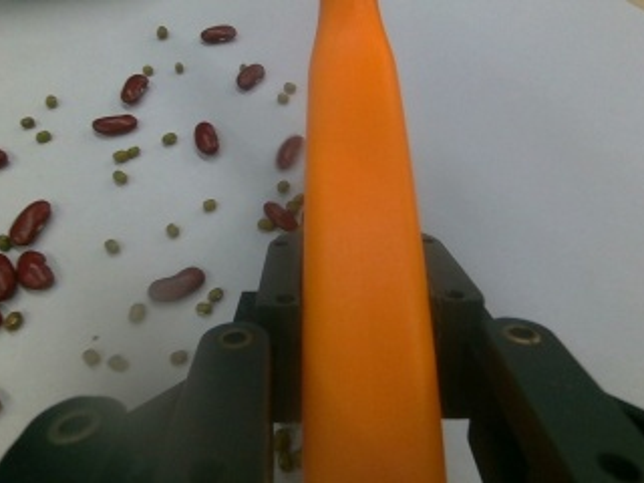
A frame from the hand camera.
The distance from the camera to the surface at [465, 300] is 78mm.
The distance from the camera to the surface at [164, 379] is 125mm.
The distance from the camera to the surface at [532, 222] is 176mm.
The distance from the camera to the surface at [264, 39] is 208mm.
The distance from the camera to the surface at [467, 391] is 76mm.
The distance from the camera to the surface at [133, 135] is 168mm.
By my estimate, the surface at [141, 188] is 157mm from the camera.
The straight-line distance between the surface at [465, 300] and the surface at [467, 391] is 16mm.
